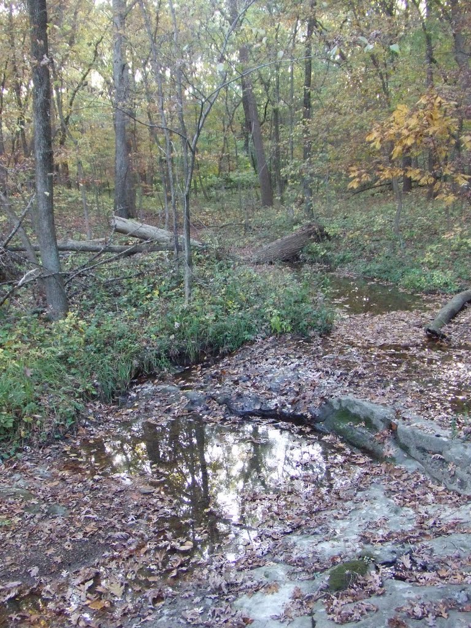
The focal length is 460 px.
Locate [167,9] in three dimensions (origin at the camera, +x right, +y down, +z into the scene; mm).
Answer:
(-2042, -9091, 13695)

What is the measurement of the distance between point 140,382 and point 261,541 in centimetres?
419

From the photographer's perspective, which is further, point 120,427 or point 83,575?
point 120,427

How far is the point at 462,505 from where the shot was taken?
4227 millimetres

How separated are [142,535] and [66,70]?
1462cm

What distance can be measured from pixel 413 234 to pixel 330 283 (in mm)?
3866

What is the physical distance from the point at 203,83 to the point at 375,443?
19.3 metres

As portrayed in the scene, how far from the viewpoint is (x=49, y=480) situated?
5262 mm

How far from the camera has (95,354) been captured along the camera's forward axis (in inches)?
301

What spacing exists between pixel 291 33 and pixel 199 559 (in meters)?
22.5

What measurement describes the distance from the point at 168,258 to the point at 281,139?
17783 mm

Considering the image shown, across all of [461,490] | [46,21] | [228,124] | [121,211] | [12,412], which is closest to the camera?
[461,490]

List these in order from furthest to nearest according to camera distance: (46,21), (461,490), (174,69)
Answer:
(174,69) → (46,21) → (461,490)

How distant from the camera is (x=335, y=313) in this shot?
9.67 meters

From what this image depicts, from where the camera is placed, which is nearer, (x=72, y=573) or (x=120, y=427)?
(x=72, y=573)

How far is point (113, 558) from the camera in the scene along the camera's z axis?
13.4 ft

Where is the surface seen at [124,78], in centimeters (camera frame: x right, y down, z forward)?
(-396, -837, 1633)

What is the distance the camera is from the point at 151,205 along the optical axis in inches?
972

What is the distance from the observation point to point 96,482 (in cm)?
526

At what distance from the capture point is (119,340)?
801 centimetres

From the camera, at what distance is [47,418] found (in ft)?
20.4

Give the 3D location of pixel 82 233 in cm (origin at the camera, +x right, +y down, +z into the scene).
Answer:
(-535, -282, 1605)

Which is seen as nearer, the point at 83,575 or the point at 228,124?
the point at 83,575
